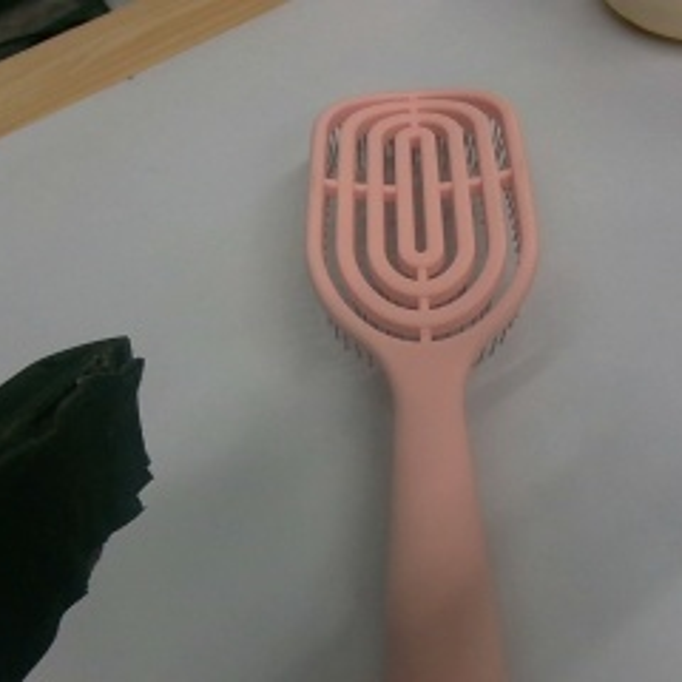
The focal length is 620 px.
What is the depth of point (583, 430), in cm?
19.2
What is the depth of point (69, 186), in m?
0.27
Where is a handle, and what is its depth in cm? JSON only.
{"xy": [441, 615], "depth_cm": 14.1}
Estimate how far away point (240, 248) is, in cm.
24.1
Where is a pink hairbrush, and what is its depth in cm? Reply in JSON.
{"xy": [421, 223], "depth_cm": 20.3}
